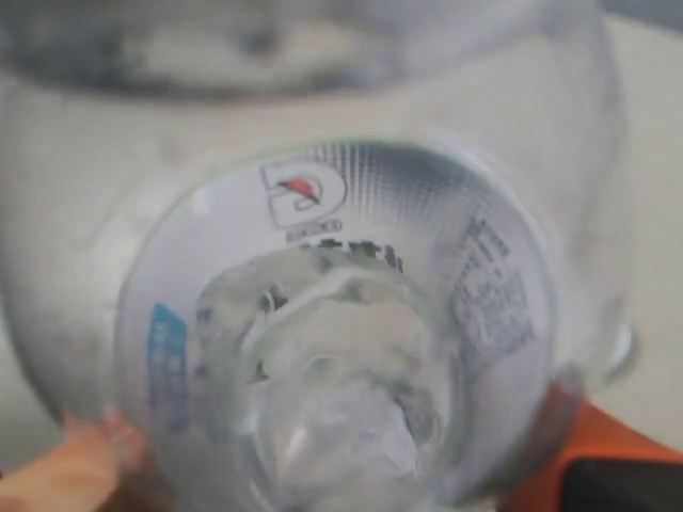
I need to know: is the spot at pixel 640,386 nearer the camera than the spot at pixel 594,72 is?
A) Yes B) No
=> A
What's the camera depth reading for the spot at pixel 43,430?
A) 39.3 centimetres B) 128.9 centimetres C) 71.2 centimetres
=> A
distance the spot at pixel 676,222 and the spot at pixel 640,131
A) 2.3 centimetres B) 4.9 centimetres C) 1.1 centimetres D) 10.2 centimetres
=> D
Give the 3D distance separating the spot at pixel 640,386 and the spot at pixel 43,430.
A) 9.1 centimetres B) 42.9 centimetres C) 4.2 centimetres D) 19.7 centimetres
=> B
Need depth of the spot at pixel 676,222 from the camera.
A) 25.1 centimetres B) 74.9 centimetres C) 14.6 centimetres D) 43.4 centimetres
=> D
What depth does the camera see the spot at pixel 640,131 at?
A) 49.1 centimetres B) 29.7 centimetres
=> A
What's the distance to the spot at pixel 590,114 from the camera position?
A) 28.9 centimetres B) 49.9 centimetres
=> B
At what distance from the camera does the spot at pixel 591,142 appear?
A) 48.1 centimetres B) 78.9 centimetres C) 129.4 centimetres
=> A
